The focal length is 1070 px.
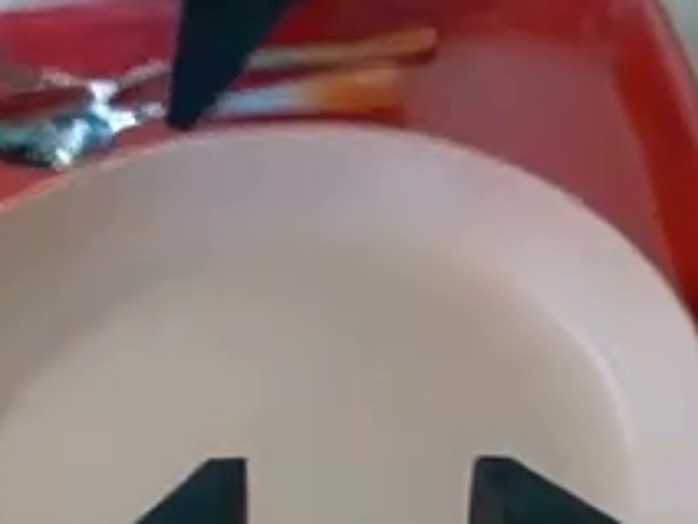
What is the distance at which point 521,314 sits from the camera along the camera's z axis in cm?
34.0

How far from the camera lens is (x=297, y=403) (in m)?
0.326

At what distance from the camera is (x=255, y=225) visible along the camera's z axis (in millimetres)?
385

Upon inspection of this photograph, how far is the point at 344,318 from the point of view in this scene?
13.90 inches

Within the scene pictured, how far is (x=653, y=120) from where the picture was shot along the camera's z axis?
0.409 m

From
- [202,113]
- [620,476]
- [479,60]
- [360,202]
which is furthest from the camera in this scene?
[479,60]

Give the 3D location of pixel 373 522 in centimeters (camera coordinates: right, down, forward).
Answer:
(0.6, 7.2, 29.1)

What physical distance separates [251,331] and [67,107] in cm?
18.0

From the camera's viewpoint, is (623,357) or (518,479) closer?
(518,479)

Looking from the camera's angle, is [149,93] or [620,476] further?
[149,93]

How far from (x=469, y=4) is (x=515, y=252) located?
0.567 ft

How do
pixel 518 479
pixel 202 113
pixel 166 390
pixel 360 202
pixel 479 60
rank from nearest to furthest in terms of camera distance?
1. pixel 518 479
2. pixel 166 390
3. pixel 360 202
4. pixel 202 113
5. pixel 479 60

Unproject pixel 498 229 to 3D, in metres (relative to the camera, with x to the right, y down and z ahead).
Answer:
(0.049, -0.010, 0.363)

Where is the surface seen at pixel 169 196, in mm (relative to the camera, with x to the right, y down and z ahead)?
(-66, -24, 386)

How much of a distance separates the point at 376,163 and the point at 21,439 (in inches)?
6.04

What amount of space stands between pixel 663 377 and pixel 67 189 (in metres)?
0.212

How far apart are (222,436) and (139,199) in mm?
106

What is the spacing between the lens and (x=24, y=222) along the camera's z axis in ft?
1.227

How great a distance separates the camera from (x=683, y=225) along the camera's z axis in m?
0.366

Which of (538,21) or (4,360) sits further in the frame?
(538,21)

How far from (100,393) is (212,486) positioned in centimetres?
24.8

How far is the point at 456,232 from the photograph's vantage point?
36.8 centimetres

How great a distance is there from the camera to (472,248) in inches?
14.34
